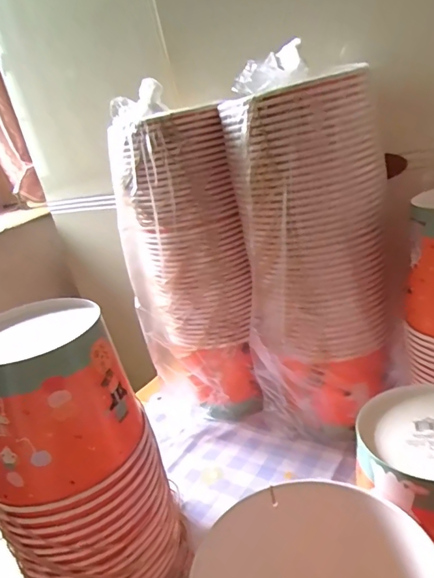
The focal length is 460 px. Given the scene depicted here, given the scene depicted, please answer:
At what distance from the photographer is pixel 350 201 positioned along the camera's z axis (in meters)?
0.487

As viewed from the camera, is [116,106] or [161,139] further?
[116,106]

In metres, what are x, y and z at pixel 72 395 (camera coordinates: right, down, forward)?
(-0.120, 0.088, 0.379)

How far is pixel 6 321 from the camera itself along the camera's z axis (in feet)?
1.505

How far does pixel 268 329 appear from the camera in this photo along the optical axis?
0.549 m

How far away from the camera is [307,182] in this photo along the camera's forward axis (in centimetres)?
47.0

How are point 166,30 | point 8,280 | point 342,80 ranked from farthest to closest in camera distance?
point 166,30 > point 8,280 > point 342,80

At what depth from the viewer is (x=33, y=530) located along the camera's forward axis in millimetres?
399

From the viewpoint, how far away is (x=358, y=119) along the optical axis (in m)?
0.467

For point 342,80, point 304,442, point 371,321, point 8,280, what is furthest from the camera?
point 8,280

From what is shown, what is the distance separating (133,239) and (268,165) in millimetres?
224

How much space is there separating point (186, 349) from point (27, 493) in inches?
12.06

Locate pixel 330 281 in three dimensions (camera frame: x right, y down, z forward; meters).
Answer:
(0.127, -0.008, 0.511)

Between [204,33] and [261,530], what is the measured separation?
164.6 cm

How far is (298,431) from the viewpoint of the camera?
2.023ft

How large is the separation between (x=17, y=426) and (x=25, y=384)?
3.4cm

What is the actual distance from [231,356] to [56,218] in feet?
2.331

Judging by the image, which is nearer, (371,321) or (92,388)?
(92,388)

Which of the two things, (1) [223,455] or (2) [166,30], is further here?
(2) [166,30]

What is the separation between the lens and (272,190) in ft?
1.588

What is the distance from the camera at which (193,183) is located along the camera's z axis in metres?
0.555

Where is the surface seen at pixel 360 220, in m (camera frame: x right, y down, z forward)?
(0.156, -0.074, 0.497)

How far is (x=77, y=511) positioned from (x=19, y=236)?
0.853 meters
